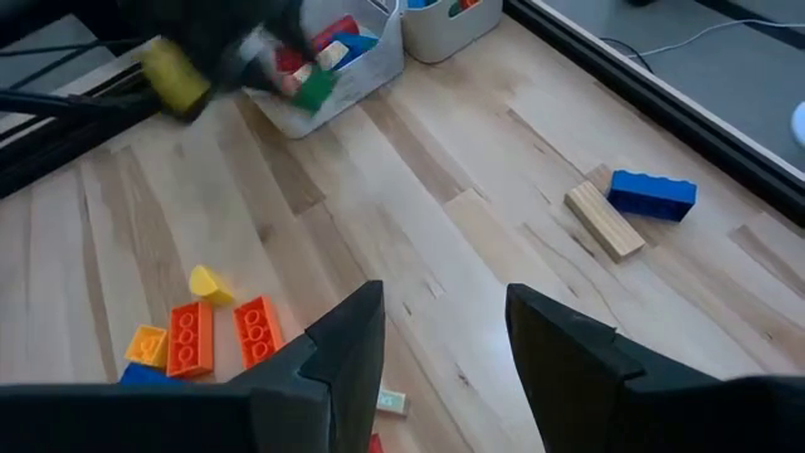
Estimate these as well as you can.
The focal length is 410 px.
For this image, determine the depth of the tan block.
A: 144.2 centimetres
B: 35.4 centimetres
C: 71.5 centimetres
D: 291.1 centimetres
B: 35.4 centimetres
Before I do anything, I need to know how wide the tan block is.
A: 2.8 centimetres
B: 1.5 centimetres
C: 0.8 centimetres
A: 2.8 centimetres
Say the depth of the blue brick.
A: 33.7 centimetres
B: 15.4 centimetres
A: 33.7 centimetres
How long does the tan block measure from end to end?
A: 2.7 centimetres
B: 4.5 centimetres
C: 7.5 centimetres
C: 7.5 centimetres
